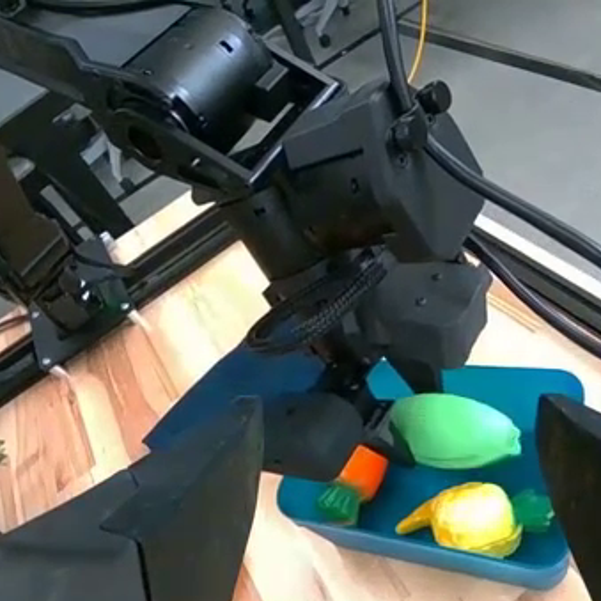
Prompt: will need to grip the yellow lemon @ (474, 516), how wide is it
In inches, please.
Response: 1.6 in

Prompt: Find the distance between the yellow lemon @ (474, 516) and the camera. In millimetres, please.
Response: 343 mm

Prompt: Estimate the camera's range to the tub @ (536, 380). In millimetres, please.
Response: 378 mm

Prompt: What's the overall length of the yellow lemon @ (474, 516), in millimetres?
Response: 63 mm

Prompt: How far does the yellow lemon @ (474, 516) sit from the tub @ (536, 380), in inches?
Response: 3.8 in

